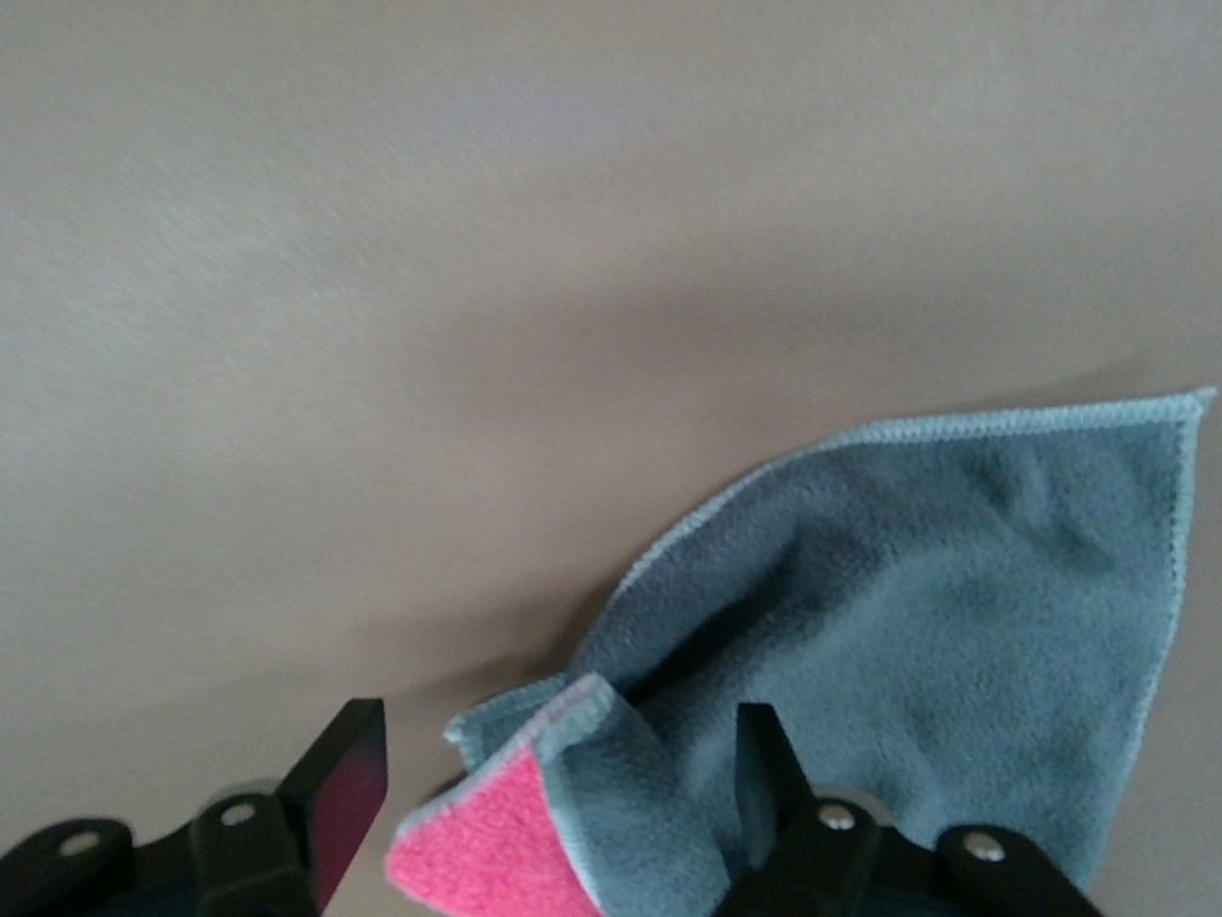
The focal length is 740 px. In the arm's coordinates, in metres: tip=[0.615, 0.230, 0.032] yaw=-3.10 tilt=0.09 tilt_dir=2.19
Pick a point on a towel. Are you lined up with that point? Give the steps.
Towel: pixel (953, 595)
Going straight down, the gripper lands at: (567, 730)
Error right in the picture ≈ 0.101 m
Error up in the picture ≈ 0.019 m
Picture right, in the arm's axes = (cos(yaw), sin(yaw)) = (cos(-3.10), sin(-3.10)) = (-0.999, -0.042)
Picture up, in the arm's axes = (-sin(yaw), cos(yaw)) = (0.042, -0.999)
Move = error right × picture right + error up × picture up = 0.101 × (-0.999, -0.042) + 0.019 × (0.042, -0.999) = (-0.100, -0.023) m
Target = tip + move = (0.615, 0.230) + (-0.100, -0.023) = (0.515, 0.207) m
Length of the move = √((-0.100)² + (-0.023)²) = 0.103 m
Lined up (within 0.02 m)? 0.103 ≥ 0.02, so no
